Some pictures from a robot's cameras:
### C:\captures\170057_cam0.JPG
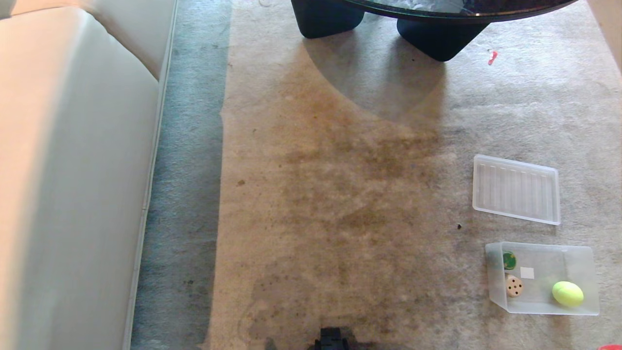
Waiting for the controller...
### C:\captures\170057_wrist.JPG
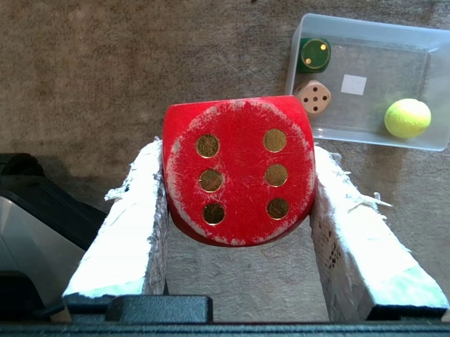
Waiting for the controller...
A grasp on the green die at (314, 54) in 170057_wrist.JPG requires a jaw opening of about 50 millimeters.
